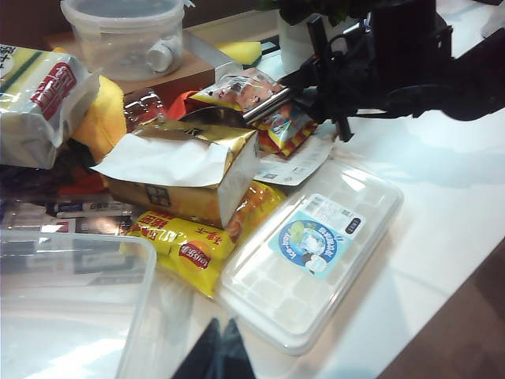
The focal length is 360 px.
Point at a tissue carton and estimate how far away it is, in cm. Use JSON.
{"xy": [185, 170], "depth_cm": 32.4}
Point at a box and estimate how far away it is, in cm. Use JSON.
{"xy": [285, 282], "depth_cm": 35.2}
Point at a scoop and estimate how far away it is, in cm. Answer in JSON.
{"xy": [225, 116], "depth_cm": 51.4}
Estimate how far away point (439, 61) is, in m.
0.342
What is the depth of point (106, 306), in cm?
36.6
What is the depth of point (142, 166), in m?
0.339
